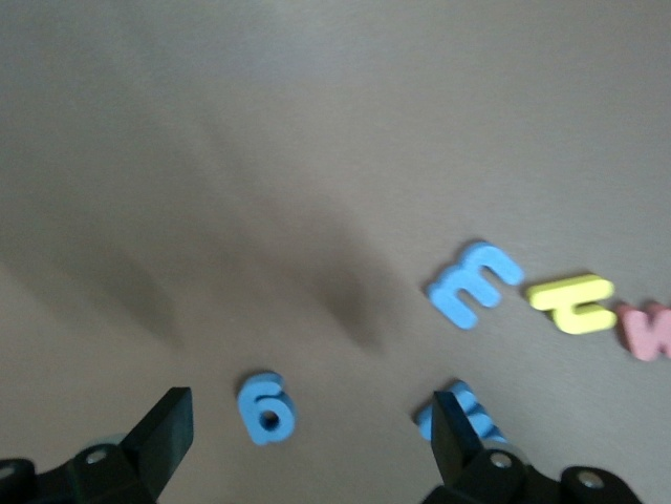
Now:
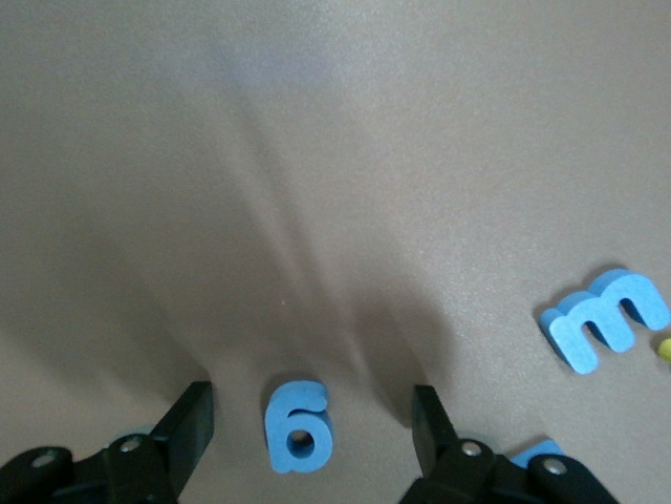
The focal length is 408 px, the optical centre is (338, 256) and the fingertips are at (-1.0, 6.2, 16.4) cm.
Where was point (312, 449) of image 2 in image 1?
[280, 423]
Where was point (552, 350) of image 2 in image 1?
[439, 314]
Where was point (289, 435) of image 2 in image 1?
[260, 416]
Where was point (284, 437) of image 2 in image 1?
[256, 418]
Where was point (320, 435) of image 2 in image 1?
[282, 412]
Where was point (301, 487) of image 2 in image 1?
[278, 453]
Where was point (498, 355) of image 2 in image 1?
[401, 325]
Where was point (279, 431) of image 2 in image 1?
[250, 414]
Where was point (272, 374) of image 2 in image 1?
[238, 372]
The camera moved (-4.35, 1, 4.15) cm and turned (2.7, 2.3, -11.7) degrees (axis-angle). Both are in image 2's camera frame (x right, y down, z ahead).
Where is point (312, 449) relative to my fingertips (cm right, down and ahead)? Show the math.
Match in image 1: (280, 423)
Lens distortion: small
Without the rotation = (280, 423) rotated by (-2.7, -2.3, 11.7) degrees = (226, 430)
Shift in x = 226 - 312 = -86 px
Pixels from centre = 226 - 338 = -112 px
Depth = (focal length * move right - pixels from centre * move ahead) / shift = (408 * (-4.35) - (-112) * 4.15) / (-86) = (-1774.8 - (-464.8)) / (-86) = -1310 / (-86) = 15.2 cm
Right of the camera = (x - centre x) * depth / focal length = (312 - 338) * 15.2 / 408 = -1.0 cm
Down from the camera = (y - centre y) * depth / focal length = (449 - 256) * 15.2 / 408 = 7.2 cm
From the fingertips = (right, down, depth) - fingertips = (-1.0, 7.2, 15.2) - (-1.0, 6.2, 16.4) = (0.0, 1.0, -1.2) cm
Is that point where the fingertips would close? yes
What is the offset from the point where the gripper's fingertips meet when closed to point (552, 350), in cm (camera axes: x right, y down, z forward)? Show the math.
Match in image 1: (439, 314)
Lens distortion: small
Without the rotation = (439, 314) rotated by (-2.7, -2.3, 11.7) degrees = (407, 351)
Shift in x = 407 - 552 = -145 px
Pixels from centre = 407 - 338 = 69 px
Depth = (focal length * move right - pixels from centre * move ahead) / shift = (408 * (-4.35) - 69 * 4.15) / (-145) = (-1774.8 - 286.35) / (-145) = -2061.15 / (-145) = 14.2 cm
Right of the camera = (x - centre x) * depth / focal length = (552 - 338) * 14.2 / 408 = 7.4 cm
Down from the camera = (y - centre y) * depth / focal length = (350 - 256) * 14.2 / 408 = 3.3 cm
From the fingertips = (right, down, depth) - fingertips = (7.4, 3.3, 14.2) - (-1.0, 6.2, 16.4) = (8.4, -2.9, -2.2) cm
Is that point where the fingertips would close? no
